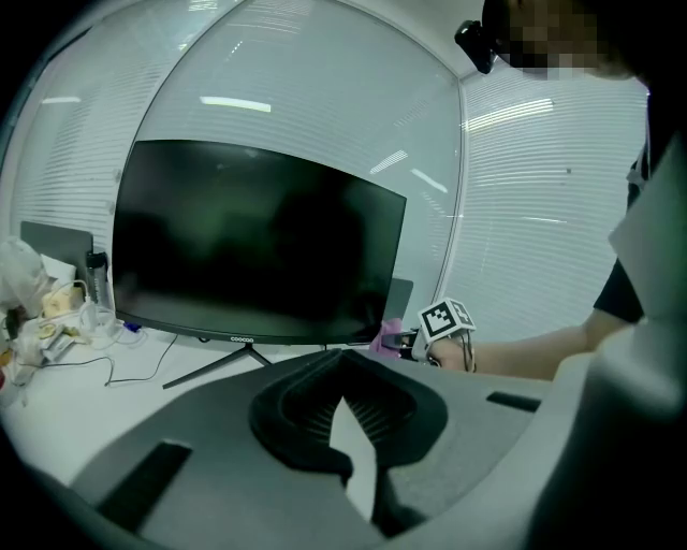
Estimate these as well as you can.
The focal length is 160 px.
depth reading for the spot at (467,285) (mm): 622
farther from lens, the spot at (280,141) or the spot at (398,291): spot at (398,291)
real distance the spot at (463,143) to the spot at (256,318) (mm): 1159
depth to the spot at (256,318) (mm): 282
